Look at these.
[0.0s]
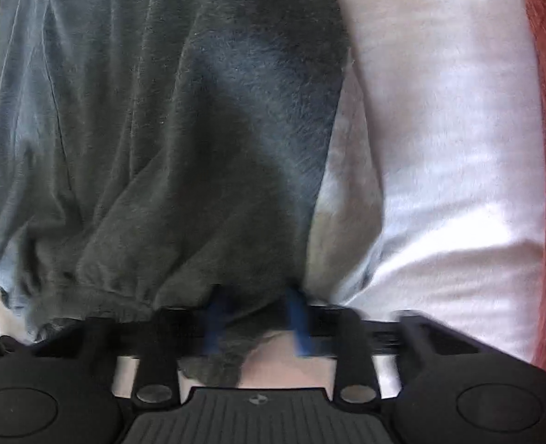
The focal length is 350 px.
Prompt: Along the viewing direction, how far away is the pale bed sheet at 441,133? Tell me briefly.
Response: About 4.3 inches.

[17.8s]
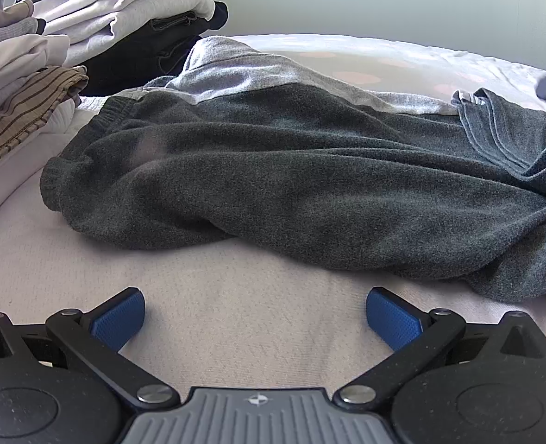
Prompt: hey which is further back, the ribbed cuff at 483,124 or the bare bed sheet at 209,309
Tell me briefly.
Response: That would be the ribbed cuff.

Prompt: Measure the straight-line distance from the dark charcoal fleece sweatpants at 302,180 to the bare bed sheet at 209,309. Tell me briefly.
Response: About 3.1 inches apart.

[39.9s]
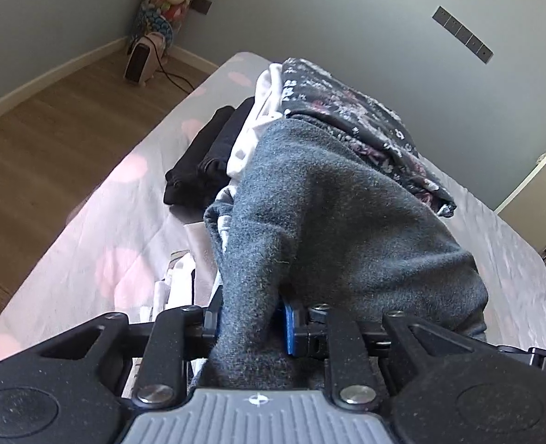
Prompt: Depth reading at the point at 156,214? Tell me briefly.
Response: The depth is 16.2 inches.

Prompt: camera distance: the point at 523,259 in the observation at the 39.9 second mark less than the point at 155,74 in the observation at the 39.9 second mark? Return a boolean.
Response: True

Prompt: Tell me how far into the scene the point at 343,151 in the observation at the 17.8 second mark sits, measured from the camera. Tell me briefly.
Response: Roughly 7.5 inches from the viewpoint.

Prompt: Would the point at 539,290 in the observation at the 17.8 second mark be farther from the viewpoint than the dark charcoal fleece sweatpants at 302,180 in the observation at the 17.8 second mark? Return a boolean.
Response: False

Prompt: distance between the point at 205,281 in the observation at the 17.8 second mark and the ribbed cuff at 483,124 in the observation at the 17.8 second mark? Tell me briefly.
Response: About 10.8 inches apart.

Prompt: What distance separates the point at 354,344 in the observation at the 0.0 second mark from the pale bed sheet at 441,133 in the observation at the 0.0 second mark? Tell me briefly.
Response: It comes to 3.1 inches.

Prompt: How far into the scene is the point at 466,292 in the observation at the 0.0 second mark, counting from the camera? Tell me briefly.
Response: Close to 4.5 inches.

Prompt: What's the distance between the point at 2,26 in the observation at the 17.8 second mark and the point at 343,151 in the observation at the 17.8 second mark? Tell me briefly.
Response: Approximately 12.7 inches.

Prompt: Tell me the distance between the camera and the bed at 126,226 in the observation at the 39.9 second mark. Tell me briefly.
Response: It's roughly 15.1 inches from the lens.

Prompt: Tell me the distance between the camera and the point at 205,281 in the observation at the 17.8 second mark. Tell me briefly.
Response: 6.3 inches or so.

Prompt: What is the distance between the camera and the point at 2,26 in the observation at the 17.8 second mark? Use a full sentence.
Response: The point at 2,26 in the observation at the 17.8 second mark sits about 8.1 inches away.

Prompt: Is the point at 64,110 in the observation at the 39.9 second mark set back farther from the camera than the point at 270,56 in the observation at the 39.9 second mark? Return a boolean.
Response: False

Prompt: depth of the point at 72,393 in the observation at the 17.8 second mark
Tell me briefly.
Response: Maybe 2.1 inches.

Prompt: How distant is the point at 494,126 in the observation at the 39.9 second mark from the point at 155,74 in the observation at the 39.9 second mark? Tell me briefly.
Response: 78.9 inches or so.

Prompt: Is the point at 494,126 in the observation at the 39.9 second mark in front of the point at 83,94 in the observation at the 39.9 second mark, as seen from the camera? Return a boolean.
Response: False

